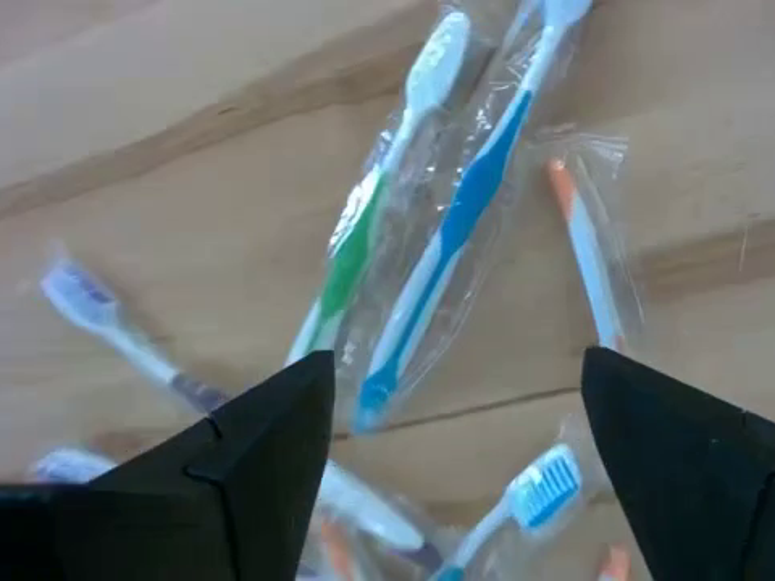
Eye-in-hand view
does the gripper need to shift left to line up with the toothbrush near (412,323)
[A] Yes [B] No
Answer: [A] Yes
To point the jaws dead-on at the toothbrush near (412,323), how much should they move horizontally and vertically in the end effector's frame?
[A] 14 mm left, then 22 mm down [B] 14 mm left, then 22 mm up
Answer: [A] 14 mm left, then 22 mm down
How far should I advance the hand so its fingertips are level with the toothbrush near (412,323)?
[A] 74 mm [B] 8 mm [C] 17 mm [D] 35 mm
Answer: [A] 74 mm
